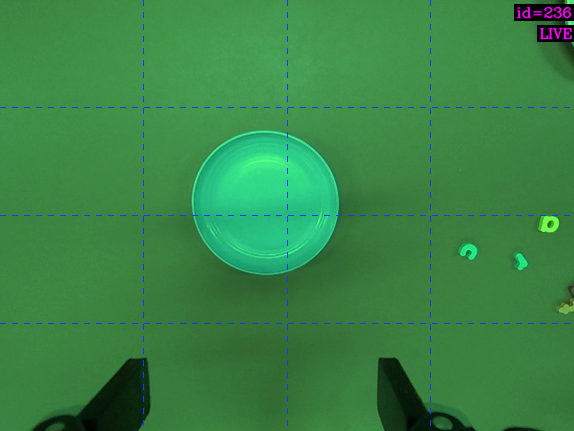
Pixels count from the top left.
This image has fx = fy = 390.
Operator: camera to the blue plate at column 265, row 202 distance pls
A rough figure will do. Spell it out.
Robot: five hundred forty-one millimetres
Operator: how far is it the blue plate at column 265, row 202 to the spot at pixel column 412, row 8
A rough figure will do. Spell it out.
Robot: three hundred sixteen millimetres
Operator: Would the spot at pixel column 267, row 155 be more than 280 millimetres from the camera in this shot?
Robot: yep
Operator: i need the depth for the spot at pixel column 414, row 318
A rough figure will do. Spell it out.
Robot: five hundred ninety-one millimetres
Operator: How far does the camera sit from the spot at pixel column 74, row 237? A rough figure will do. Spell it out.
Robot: five hundred fifty-one millimetres
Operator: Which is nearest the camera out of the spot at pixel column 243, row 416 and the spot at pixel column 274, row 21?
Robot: the spot at pixel column 274, row 21
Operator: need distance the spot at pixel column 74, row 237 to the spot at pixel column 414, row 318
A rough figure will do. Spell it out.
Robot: five hundred fifteen millimetres
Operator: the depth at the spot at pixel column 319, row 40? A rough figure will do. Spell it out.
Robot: five hundred two millimetres
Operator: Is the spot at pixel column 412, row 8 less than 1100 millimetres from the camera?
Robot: yep
